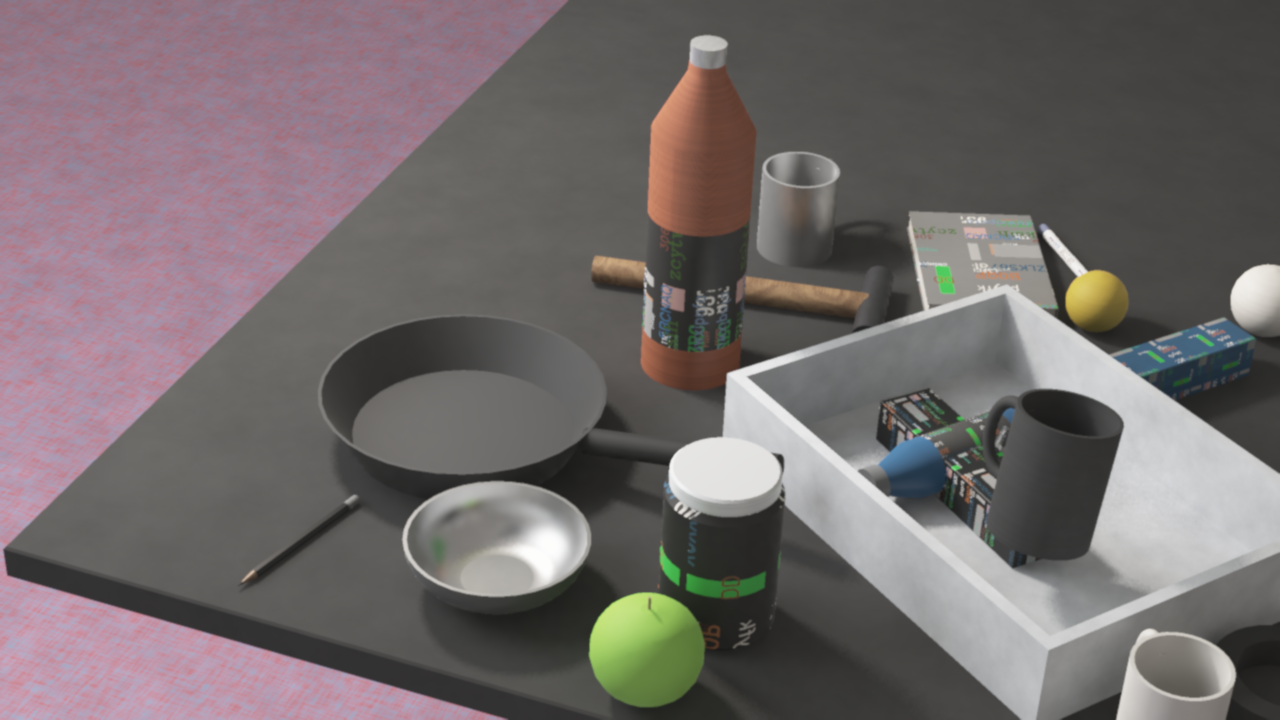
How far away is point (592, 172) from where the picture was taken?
2.23 metres

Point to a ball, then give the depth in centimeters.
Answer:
[1097,301], 196.8 centimeters

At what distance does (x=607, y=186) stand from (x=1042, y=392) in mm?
687

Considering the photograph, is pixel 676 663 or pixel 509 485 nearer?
pixel 676 663

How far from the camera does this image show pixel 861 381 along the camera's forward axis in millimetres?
1864

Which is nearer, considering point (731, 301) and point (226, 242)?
point (731, 301)

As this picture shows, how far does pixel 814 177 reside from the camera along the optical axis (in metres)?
2.11

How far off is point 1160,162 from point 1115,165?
5.1 centimetres

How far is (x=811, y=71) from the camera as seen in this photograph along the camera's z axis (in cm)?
245.7

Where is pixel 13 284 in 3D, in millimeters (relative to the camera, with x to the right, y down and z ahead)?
(-1022, -123, 3530)

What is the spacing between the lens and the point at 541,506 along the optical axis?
5.564ft

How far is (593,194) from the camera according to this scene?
2193 millimetres

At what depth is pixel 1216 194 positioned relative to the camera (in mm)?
2243

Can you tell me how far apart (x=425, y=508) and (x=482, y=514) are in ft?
0.17

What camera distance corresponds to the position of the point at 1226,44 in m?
2.56

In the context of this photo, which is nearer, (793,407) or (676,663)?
(676,663)

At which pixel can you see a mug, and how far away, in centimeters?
(1178, 676), 149.6 centimeters

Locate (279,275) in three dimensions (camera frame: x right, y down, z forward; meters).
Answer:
(-0.597, -0.140, 3.585)

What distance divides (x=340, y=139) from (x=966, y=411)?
2.33 m
